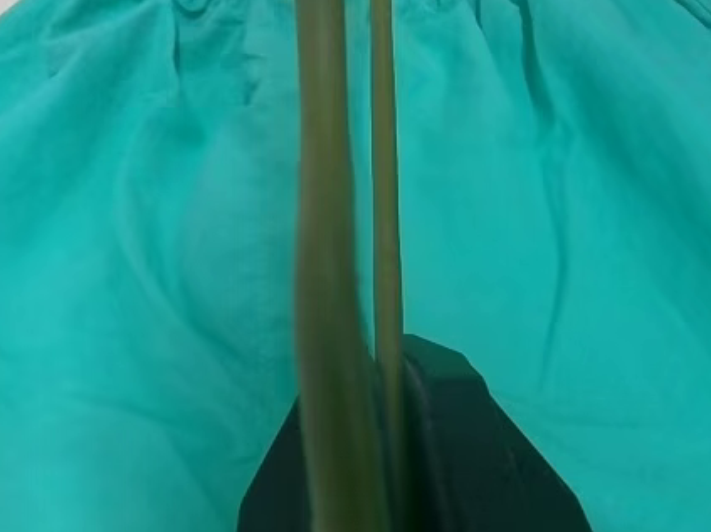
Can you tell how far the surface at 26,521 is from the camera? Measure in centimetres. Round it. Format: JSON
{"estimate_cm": 16}
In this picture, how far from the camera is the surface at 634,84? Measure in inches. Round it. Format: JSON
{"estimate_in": 8}
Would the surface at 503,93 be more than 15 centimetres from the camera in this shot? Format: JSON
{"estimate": true}
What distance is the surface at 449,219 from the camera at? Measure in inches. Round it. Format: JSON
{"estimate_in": 7}
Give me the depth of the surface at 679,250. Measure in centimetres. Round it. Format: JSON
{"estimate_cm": 17}
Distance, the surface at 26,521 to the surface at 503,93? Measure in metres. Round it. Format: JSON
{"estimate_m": 0.18}
